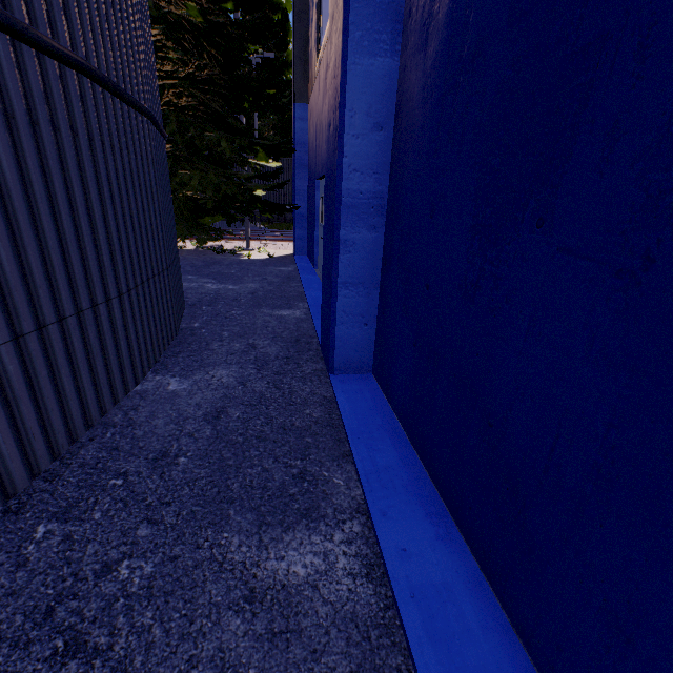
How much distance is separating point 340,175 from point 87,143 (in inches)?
82.1

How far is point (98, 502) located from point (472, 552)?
7.63 ft

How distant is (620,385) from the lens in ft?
3.43

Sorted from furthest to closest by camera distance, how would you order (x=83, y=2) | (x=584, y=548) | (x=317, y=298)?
(x=317, y=298)
(x=83, y=2)
(x=584, y=548)

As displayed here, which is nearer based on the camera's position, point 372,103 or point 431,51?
point 431,51

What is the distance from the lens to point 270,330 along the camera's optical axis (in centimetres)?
527

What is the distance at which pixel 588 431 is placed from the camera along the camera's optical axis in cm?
116

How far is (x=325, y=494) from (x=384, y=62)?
3494mm

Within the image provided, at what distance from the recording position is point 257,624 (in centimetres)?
158

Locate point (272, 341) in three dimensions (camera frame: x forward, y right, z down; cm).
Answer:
(487, -92, 7)

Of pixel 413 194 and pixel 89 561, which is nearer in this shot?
pixel 89 561

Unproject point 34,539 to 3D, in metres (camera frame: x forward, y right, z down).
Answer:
(1.92, -1.72, 1.16)

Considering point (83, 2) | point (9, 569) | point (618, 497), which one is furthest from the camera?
point (83, 2)

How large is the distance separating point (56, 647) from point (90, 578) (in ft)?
0.96

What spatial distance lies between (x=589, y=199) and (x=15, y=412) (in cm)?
324

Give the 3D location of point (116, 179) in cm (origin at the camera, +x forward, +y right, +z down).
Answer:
(315, -206, -147)

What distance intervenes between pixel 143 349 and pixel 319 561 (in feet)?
9.66

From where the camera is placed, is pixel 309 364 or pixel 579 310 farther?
pixel 309 364

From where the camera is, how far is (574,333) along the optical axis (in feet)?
3.96

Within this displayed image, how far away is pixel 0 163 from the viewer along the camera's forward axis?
201 cm

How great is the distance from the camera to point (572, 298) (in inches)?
47.8

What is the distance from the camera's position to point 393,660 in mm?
1472

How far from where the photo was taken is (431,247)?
2.33 metres
